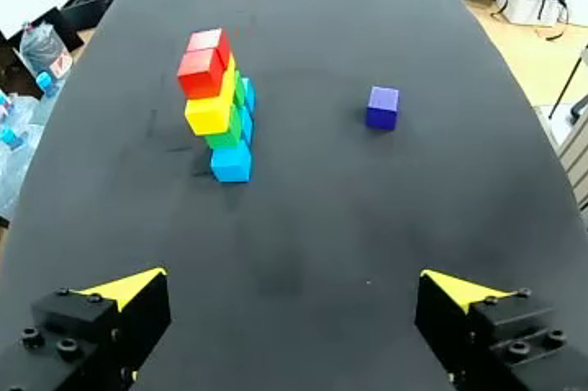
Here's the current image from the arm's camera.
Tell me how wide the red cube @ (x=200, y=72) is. approx. 3.8 cm
